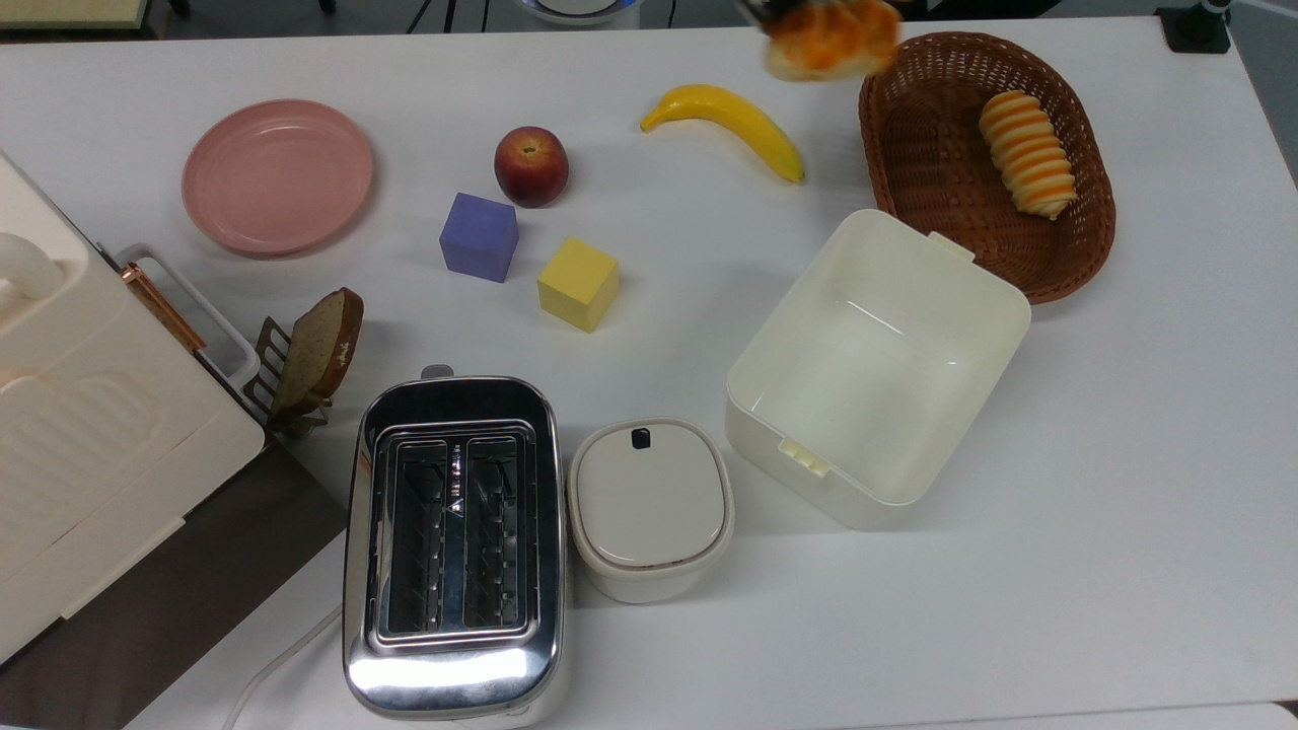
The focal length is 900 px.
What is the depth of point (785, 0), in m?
0.692
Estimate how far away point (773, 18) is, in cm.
73.2
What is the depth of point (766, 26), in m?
0.744
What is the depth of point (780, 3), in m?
0.699
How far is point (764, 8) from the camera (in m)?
0.671
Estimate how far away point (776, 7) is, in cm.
70.7
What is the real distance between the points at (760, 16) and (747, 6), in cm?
3.4
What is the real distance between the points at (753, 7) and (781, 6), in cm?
6.5
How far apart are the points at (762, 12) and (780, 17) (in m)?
0.074
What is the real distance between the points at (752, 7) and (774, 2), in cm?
5.9
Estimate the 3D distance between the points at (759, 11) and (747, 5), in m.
0.014
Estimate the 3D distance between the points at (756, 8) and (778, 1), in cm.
5.3
